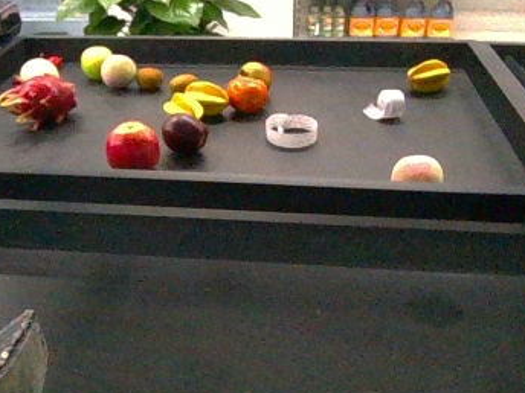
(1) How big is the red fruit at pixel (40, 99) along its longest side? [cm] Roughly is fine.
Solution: My estimate is 13 cm.
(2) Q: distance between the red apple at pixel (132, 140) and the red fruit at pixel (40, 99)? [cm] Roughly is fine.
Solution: About 26 cm, straight-line.
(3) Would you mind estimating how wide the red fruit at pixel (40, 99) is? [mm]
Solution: 89 mm or so.
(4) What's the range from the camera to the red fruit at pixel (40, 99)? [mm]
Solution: Estimated at 1152 mm.
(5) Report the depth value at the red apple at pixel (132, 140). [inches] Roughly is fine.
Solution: It's roughly 40 in from the lens.
